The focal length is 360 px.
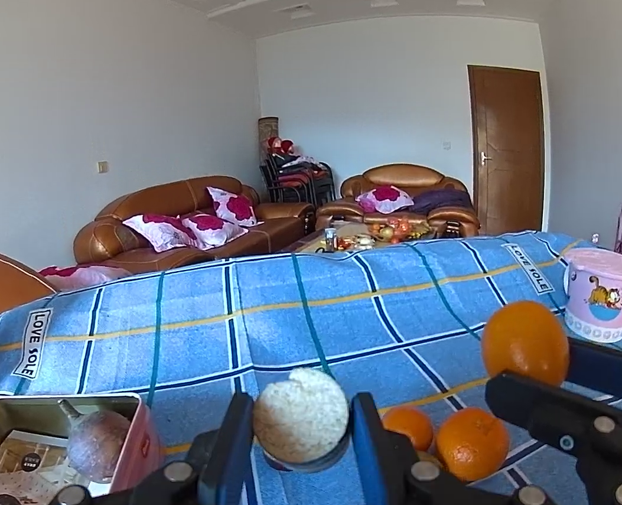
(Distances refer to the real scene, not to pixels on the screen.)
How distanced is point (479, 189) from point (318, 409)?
4.35m

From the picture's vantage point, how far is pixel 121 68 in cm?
244.3

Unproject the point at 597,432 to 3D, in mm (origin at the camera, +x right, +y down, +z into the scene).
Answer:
(79, 44, 66)

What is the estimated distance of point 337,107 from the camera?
13.717 feet

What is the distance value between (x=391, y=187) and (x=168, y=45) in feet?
8.66

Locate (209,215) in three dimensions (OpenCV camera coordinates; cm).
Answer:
(-77.6, -30.2, 272.6)

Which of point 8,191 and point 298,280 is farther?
point 8,191

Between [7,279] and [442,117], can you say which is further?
[442,117]

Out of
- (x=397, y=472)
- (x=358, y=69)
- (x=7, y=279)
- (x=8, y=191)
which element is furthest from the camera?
(x=358, y=69)

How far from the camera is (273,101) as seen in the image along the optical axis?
14.494ft

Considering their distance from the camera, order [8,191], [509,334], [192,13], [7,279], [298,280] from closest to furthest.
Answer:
[509,334], [298,280], [7,279], [8,191], [192,13]

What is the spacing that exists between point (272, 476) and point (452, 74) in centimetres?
449.6

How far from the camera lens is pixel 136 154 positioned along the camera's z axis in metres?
2.71

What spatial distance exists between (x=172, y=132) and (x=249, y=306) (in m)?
3.21

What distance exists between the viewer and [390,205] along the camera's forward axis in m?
3.35

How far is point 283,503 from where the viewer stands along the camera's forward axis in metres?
0.16

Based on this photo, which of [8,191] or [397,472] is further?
[8,191]

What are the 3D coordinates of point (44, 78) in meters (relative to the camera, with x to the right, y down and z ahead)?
(-1.800, -1.312, 1.788)

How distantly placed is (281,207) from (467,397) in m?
3.41

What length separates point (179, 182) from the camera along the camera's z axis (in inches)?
117.16

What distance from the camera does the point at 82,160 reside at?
2216 mm

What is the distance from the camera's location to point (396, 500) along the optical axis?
0.211 ft

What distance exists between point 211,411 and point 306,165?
3881 mm
